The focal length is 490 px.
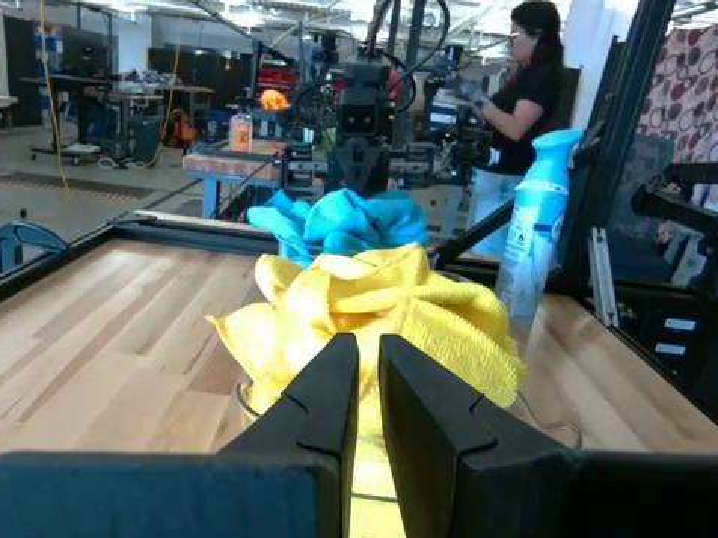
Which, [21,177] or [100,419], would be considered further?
[21,177]

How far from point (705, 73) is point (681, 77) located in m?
0.261

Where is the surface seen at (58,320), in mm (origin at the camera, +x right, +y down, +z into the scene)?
(-308, 52, 478)

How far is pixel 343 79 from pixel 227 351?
34.1 centimetres

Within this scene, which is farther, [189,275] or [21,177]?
[21,177]

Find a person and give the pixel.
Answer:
[528,74]

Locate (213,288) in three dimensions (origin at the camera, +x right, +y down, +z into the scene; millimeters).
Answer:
(-185, 25, 610)

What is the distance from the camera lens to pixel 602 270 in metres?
0.725

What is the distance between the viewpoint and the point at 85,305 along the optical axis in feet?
1.701

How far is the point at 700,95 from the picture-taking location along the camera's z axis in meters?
2.994

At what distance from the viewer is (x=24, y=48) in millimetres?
4058

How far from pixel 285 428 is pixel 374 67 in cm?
58.0

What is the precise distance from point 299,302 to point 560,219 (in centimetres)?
43.7

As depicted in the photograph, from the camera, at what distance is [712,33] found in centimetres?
302.6

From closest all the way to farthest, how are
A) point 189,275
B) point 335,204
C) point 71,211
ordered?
point 335,204
point 189,275
point 71,211

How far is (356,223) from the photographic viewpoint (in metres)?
0.517

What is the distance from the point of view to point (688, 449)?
428 mm

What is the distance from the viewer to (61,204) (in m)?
3.617
